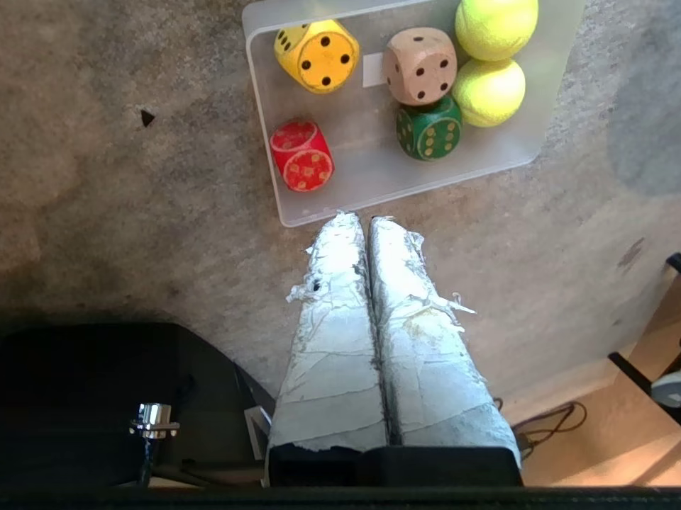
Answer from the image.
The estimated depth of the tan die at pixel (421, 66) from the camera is 0.379 m.
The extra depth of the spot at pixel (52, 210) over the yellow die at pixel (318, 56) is 0.074 m.
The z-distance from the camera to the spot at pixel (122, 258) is 0.480 m.
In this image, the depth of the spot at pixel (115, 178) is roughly 0.416 m.
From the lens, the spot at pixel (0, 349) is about 0.445 m away.
